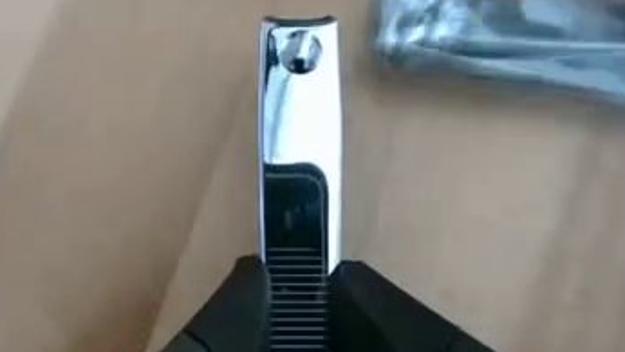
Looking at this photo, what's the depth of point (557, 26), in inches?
5.1in
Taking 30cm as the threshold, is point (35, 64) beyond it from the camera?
no
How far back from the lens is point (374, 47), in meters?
0.128m
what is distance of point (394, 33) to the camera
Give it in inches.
5.1in
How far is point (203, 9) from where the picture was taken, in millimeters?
128mm
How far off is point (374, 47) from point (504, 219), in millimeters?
44mm
